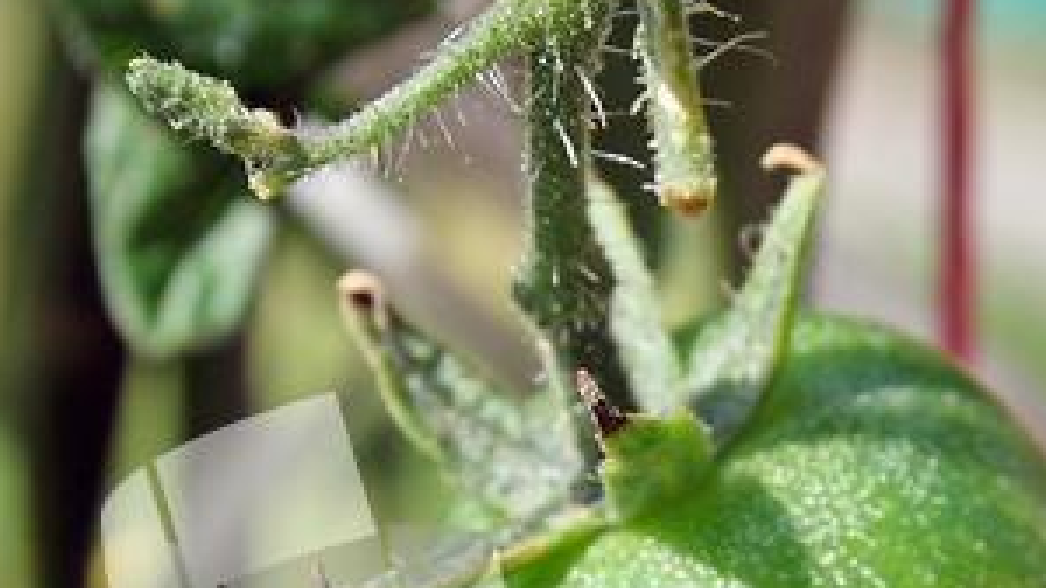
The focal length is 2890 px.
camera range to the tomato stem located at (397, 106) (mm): 140
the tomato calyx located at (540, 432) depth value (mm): 182
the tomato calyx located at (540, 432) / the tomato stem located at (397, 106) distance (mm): 44
